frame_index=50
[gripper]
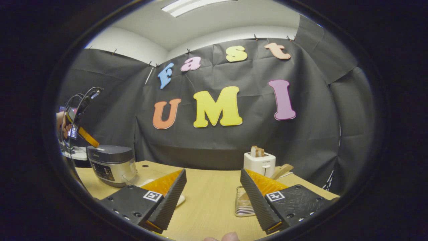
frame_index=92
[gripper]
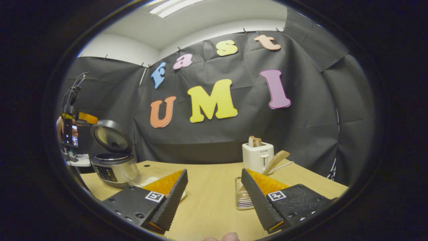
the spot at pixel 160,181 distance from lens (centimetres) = 9.9
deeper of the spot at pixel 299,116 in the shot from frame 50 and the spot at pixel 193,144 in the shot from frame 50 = spot at pixel 193,144 in the shot from frame 50
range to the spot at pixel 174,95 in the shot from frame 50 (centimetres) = 96.2
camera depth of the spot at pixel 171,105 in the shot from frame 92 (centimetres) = 90.5
